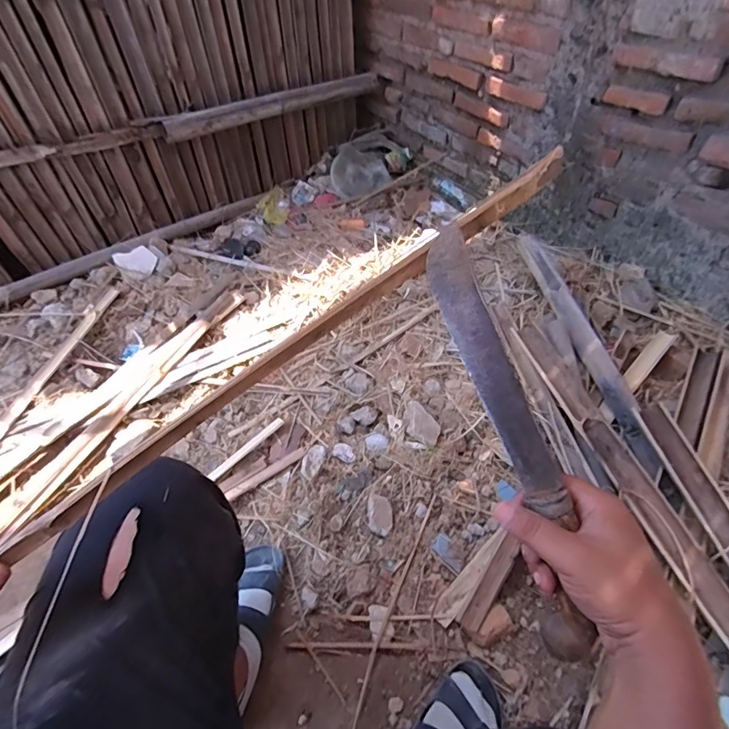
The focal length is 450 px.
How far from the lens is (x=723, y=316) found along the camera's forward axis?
1.196 m

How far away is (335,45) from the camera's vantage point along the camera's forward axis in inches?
62.89

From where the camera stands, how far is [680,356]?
1042mm

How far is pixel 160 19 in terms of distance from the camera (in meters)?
1.253

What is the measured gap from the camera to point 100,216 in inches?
52.99

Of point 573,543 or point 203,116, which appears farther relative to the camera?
point 203,116

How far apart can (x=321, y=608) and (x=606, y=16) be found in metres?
1.446

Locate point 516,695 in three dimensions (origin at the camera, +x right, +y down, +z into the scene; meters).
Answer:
(0.234, 0.509, 0.695)

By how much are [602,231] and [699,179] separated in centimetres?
24.6

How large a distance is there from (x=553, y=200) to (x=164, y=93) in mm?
1194

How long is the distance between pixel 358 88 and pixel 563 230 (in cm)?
92.7

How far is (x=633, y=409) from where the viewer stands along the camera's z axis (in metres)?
0.895

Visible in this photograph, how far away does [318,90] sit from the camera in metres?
1.580

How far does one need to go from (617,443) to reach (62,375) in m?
1.267

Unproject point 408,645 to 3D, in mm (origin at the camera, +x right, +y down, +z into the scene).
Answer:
(73, 468, 752)

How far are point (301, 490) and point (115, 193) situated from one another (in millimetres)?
1078

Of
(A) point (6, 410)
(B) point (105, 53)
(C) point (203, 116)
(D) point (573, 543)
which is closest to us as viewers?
(D) point (573, 543)

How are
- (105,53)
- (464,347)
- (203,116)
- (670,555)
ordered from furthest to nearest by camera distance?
(203,116) > (105,53) > (670,555) > (464,347)

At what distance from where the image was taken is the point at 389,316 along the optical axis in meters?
1.205

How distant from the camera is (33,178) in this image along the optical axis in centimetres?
121.1

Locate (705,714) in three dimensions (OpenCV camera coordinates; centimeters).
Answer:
(19.7, 20.2, 26.1)

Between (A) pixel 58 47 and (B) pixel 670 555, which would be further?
(A) pixel 58 47

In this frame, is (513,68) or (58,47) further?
(513,68)
